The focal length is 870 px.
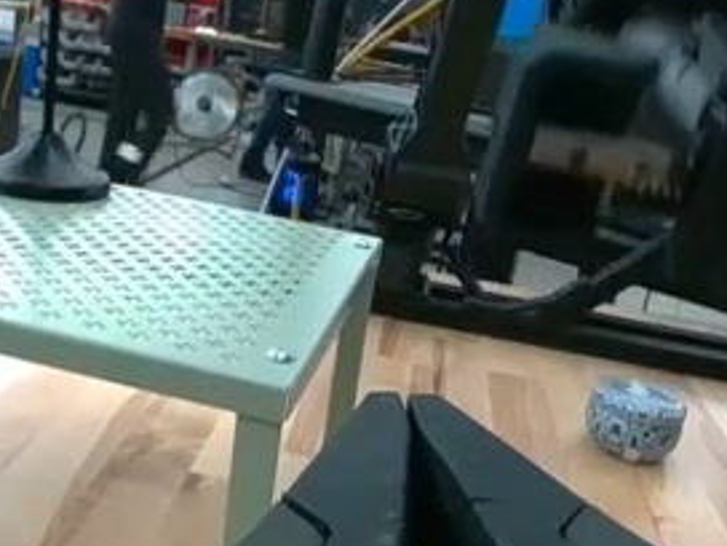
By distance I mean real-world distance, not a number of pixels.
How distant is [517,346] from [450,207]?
140 mm

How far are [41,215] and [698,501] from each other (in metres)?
0.450

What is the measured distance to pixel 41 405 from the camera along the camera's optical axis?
512mm

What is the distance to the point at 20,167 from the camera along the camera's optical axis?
46.9 centimetres

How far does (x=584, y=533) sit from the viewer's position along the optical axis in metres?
0.070

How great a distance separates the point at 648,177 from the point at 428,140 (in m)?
0.468

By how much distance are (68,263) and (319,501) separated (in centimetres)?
30.8

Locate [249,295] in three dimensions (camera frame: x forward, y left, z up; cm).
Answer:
(35.4, 4.7, -0.9)

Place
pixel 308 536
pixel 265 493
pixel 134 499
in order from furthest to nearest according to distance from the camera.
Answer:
pixel 134 499 → pixel 265 493 → pixel 308 536

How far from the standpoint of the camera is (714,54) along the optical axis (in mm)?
243

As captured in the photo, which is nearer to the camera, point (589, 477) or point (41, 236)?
point (41, 236)

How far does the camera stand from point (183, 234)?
424mm

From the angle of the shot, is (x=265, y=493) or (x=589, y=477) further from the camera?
(x=589, y=477)

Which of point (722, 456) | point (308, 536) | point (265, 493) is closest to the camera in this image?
point (308, 536)

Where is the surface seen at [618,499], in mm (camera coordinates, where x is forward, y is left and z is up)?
(566, -165, -146)

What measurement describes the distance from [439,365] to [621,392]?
0.151m

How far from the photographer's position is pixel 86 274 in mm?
347

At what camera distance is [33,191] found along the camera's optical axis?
45.3 centimetres

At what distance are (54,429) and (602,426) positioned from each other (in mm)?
377

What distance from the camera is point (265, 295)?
1.174ft

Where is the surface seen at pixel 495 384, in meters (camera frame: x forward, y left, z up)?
(0.701, -0.105, -0.089)

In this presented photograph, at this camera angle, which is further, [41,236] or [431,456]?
[41,236]

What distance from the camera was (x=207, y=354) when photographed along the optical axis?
29.3 centimetres
